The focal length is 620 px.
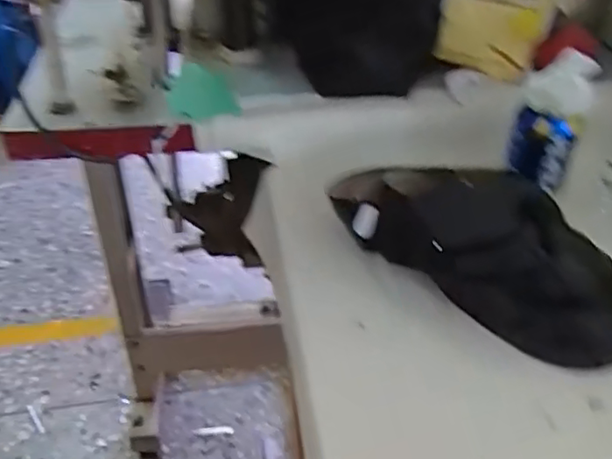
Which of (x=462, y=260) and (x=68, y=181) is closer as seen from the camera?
(x=462, y=260)

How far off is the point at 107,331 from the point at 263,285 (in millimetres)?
392

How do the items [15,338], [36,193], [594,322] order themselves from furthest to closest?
[36,193] → [15,338] → [594,322]

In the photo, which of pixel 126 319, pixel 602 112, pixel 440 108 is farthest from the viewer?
pixel 126 319

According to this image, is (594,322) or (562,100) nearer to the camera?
(594,322)

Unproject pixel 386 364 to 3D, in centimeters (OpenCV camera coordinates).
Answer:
(6.9, 11.5, 53.3)

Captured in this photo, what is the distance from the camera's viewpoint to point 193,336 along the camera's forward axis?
114.8 centimetres

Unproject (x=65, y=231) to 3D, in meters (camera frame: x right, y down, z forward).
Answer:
(-0.673, 0.006, 1.751)

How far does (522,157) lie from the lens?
0.637m

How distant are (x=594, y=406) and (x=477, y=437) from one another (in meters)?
0.093

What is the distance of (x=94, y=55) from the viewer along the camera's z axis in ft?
2.745

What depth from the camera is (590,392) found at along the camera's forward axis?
48.0cm

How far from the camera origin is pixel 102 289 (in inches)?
62.48

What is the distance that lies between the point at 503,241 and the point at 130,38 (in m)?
0.602

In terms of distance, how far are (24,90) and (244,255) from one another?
1.077ft

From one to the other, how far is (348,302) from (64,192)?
5.140 ft

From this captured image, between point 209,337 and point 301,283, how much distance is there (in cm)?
55.2

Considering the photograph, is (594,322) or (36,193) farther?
(36,193)

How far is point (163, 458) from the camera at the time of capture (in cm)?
123.3

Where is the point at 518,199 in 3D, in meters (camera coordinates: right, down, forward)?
(0.180, -0.026, 0.529)

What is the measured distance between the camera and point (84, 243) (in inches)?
67.11

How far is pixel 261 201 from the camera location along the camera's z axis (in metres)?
0.736

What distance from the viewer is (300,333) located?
0.600 meters
